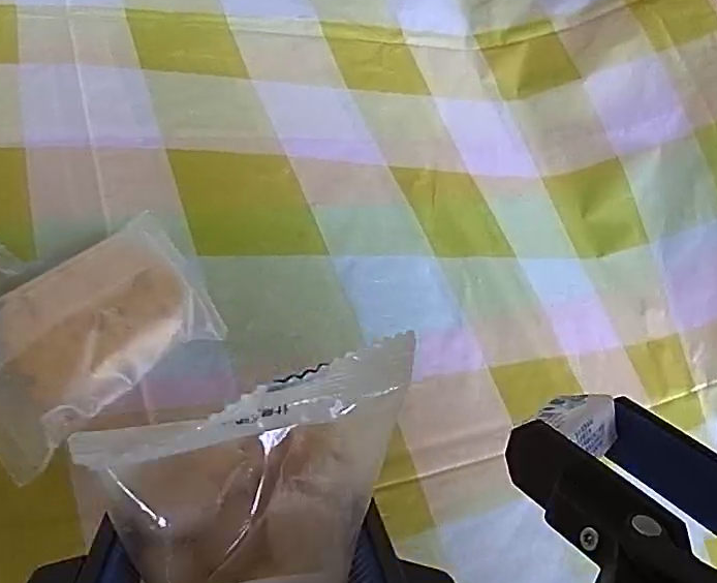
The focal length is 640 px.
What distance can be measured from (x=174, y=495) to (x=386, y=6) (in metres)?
0.366

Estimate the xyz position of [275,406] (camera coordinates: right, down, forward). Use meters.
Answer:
(-0.014, 0.019, 0.105)

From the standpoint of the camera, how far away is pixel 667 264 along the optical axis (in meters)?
0.363

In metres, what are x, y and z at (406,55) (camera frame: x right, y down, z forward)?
(0.033, -0.145, 0.373)

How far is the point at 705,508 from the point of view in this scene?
0.486 feet

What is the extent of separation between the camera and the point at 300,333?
225 mm

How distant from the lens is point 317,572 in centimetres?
10.3

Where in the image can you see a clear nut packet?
(241, 497)

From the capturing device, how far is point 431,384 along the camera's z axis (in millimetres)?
243

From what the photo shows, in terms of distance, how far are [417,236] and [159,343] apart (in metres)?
0.148

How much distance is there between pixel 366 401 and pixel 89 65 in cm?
22.5

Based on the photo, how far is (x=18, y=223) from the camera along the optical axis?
192 millimetres

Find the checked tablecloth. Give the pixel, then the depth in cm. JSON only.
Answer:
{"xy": [136, 83], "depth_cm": 26.4}

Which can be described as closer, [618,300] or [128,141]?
[128,141]

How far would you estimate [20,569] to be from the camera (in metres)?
0.134

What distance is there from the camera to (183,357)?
7.69 inches

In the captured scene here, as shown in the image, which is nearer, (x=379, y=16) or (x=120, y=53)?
(x=120, y=53)

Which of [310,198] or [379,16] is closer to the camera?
[310,198]

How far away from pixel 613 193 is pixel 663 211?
0.114 feet

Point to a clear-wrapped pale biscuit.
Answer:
(87, 343)
